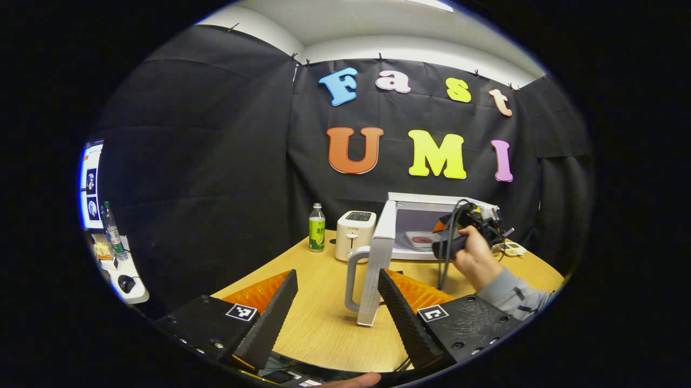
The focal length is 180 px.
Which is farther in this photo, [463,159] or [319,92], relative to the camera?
[319,92]

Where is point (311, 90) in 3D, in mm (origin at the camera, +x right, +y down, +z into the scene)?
(-194, -753, 878)

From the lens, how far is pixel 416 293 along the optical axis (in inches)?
3.70

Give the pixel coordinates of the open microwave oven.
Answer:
(431,224)

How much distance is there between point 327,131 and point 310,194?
0.418 metres

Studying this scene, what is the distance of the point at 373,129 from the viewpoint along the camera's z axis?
2.827ft

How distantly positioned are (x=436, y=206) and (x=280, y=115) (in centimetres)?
89.9

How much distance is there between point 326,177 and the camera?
3.003 ft

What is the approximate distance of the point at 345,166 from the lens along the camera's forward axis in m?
0.901

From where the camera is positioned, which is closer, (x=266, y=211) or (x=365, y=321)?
(x=365, y=321)

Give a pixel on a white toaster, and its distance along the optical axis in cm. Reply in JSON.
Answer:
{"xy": [355, 235], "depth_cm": 52.4}

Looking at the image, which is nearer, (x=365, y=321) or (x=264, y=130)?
(x=365, y=321)

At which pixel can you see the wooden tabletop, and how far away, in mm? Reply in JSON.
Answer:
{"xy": [319, 323], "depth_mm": 257}

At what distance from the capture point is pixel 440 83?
0.741 meters

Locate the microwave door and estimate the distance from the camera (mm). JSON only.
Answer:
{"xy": [371, 279], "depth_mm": 208}

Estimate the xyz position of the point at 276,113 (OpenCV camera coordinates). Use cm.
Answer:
(-36.0, -51.3, 79.2)

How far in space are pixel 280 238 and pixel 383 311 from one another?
2.530 ft

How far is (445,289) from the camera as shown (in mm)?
339

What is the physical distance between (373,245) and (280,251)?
88.3cm

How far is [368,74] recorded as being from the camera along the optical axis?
82.9 centimetres

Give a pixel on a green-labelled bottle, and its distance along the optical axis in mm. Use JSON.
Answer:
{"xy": [317, 228], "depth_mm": 602}

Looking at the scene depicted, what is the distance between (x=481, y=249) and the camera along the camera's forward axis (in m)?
0.223
